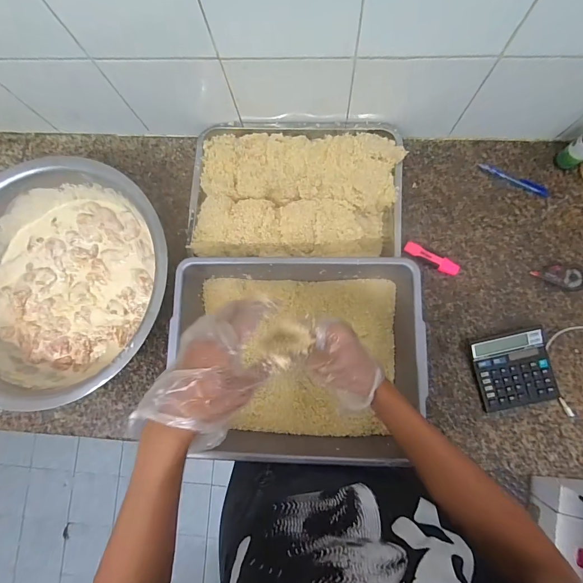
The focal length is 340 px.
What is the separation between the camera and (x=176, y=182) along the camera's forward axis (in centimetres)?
71.3

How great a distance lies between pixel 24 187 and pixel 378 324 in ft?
2.224

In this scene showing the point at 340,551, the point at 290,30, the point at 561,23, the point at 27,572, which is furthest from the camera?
the point at 27,572

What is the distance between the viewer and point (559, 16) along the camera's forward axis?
1.629ft

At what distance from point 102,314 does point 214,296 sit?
0.721 feet

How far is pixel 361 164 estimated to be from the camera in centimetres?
61.8

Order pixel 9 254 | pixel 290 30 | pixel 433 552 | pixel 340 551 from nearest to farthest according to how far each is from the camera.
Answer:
1. pixel 433 552
2. pixel 340 551
3. pixel 290 30
4. pixel 9 254

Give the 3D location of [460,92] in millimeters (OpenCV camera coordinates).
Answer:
(296, -350, 604)

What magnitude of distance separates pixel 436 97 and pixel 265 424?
657mm

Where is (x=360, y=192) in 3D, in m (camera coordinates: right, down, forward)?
(0.124, -0.178, 0.618)

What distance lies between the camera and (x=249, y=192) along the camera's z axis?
64.5 centimetres

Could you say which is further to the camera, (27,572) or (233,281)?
(27,572)

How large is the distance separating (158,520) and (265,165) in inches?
22.11

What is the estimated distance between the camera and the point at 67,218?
66.7 cm

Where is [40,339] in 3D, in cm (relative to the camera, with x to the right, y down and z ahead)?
(-46.2, 8.8, 63.5)

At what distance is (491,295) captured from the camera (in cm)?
63.5

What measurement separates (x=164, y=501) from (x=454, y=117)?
736 mm

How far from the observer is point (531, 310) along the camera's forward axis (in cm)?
62.7

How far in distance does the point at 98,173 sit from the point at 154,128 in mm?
184

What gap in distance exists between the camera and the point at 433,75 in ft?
1.961

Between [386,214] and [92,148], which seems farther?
[92,148]

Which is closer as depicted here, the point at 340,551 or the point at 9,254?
the point at 340,551

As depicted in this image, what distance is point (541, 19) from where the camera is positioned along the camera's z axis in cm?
50.7
